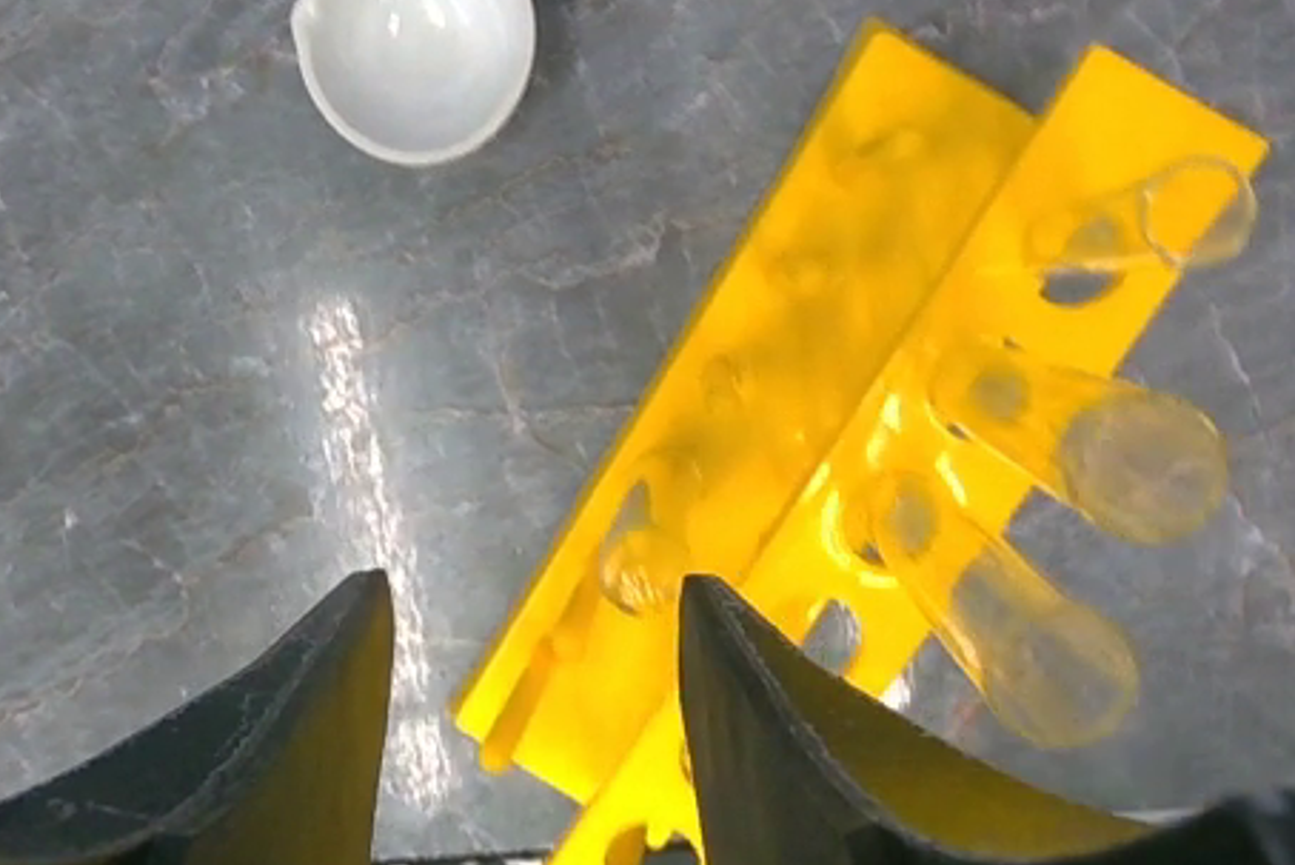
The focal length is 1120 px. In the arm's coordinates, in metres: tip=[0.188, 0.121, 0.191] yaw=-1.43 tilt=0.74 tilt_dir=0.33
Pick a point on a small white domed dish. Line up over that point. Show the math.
Small white domed dish: pixel (417, 9)
Spot straight below the gripper: (640, 432)
Error right in the picture ≈ -0.060 m
Error up in the picture ≈ 0.116 m
Picture right, in the arm's axes = (cos(yaw), sin(yaw)) = (cos(-1.43), sin(-1.43)) = (0.140, -0.990)
Picture up, in the arm's axes = (-sin(yaw), cos(yaw)) = (0.990, 0.140)
Move = error right × picture right + error up × picture up = -0.060 × (0.140, -0.990) + 0.116 × (0.990, 0.140) = (0.106, 0.076) m
New position = tip + move = (0.188, 0.121) + (0.106, 0.076) = (0.294, 0.197) m
Distance to move = √(0.106² + 0.076²) = 0.130 m
Already lined up (within 0.02 m)? 0.130 ≥ 0.02, so no
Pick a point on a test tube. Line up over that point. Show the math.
Test tube: pixel (1133, 455)
Spot straight below the gripper: (640, 432)
Error right in the picture ≈ 0.073 m
Error up in the picture ≈ 0.021 m, ignoring height (the point only appears below the landing spot because of the viewpoint)
Picture right, in the arm's axes = (cos(yaw), sin(yaw)) = (cos(-1.43), sin(-1.43)) = (0.140, -0.990)
Picture up, in the arm's axes = (-sin(yaw), cos(yaw)) = (0.990, 0.140)
Move = error right × picture right + error up × picture up = 0.073 × (0.140, -0.990) + 0.021 × (0.990, 0.140) = (0.031, -0.069) m
New position = tip + move = (0.188, 0.121) + (0.031, -0.069) = (0.219, 0.052) m
Distance to move = √(0.031² + (-0.069)²) = 0.076 m
Already lined up (within 0.02 m)? 0.076 ≥ 0.02, so no
